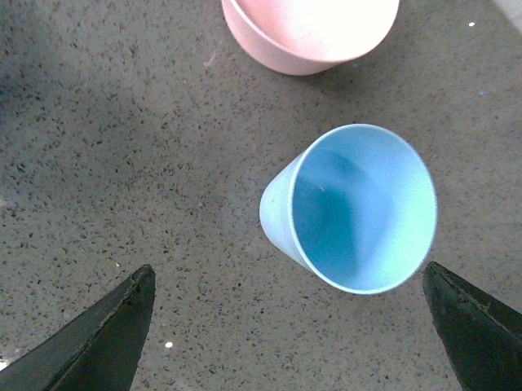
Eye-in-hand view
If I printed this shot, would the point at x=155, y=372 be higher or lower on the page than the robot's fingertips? Lower
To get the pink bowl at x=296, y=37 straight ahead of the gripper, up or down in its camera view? Up
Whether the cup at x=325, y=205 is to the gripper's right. Yes
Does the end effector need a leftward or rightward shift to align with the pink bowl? Right
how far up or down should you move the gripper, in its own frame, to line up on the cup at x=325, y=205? 4.6 cm down
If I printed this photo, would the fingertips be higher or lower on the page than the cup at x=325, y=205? Lower
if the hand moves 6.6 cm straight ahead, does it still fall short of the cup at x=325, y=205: Yes
